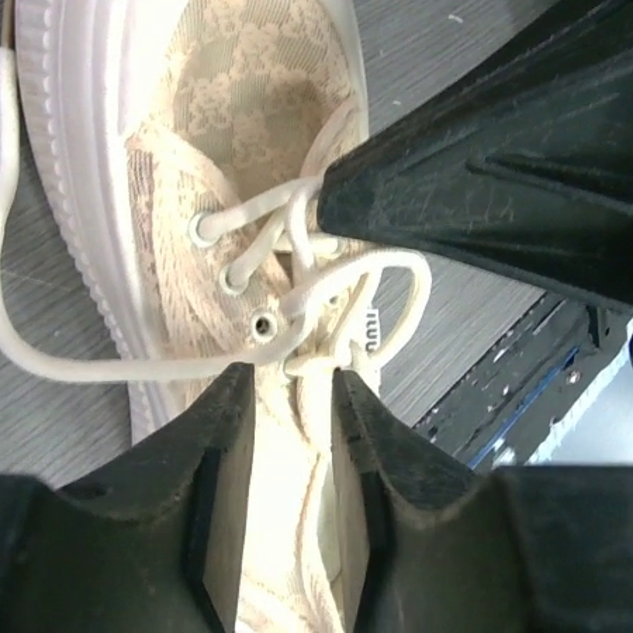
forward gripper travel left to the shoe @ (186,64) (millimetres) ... 51
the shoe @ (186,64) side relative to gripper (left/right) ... left
